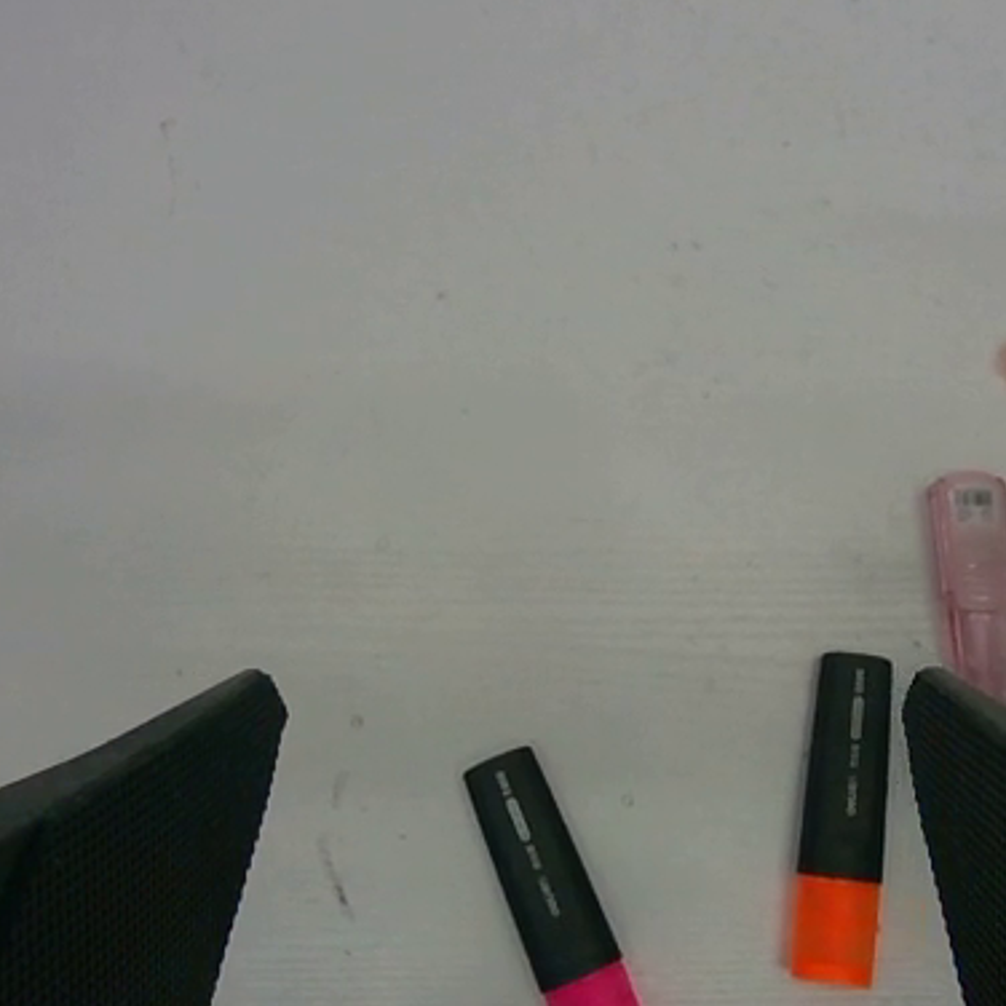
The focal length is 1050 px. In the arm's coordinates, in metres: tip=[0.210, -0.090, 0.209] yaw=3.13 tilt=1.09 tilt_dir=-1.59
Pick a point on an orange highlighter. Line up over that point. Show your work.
Orange highlighter: at (838, 886)
Spot straight below the gripper: (591, 801)
Error right in the image ≈ 0.078 m
Error up in the image ≈ -0.027 m
Image right, in the arm's axes = (cos(yaw), sin(yaw)) = (cos(3.13), sin(3.13)) = (-1.000, 0.012)
Image up, in the arm's axes = (-sin(yaw), cos(yaw)) = (-0.012, -1.000)
Move = error right × image right + error up × image up = 0.078 × (-1.000, 0.012) + (-0.027) × (-0.012, -1.000) = (-0.078, 0.028) m
Goal = tip + move = (0.210, -0.090) + (-0.078, 0.028) = (0.132, -0.062) m
Distance to move = √((-0.078)² + 0.028²) = 0.083 m
Already lined up (within 0.02 m)? 0.083 ≥ 0.02, so no
